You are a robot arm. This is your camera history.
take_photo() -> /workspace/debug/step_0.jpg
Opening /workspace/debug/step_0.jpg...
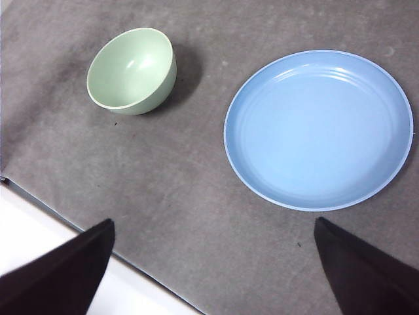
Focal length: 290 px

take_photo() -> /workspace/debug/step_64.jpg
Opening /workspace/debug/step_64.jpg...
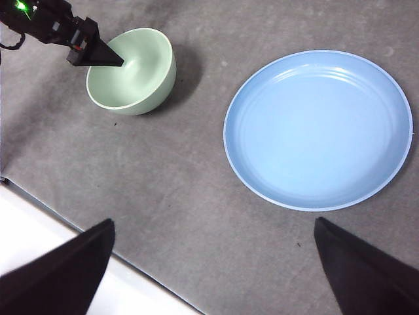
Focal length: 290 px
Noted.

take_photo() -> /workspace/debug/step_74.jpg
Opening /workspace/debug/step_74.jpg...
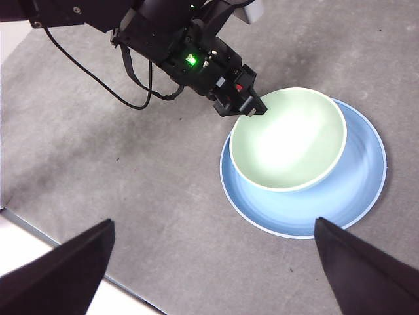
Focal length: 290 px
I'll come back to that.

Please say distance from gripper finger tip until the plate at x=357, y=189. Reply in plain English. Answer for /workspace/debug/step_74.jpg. Straight-line range from the fingertips to the plate at x=357, y=189: 286 millimeters.
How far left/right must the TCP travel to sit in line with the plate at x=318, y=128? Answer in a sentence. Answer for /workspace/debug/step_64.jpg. Taken left-right from the claw, the plate at x=318, y=128 is located 122 millimeters right.
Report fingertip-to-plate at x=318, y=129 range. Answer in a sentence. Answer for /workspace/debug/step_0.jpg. The distance separating the plate at x=318, y=129 from the fingertips is 264 millimeters.
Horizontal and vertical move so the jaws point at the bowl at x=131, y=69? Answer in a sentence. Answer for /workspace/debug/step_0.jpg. In its own frame, the gripper should go toward the bowl at x=131, y=69 by 131 millimeters left and 31 millimeters up.
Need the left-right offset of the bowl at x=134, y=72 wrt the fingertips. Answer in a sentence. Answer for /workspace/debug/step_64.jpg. The TCP must translate sideways to align with the bowl at x=134, y=72, by 126 millimeters left.
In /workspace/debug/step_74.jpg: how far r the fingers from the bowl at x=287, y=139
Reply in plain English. Straight-line range from the fingertips to the bowl at x=287, y=139: 298 millimeters.
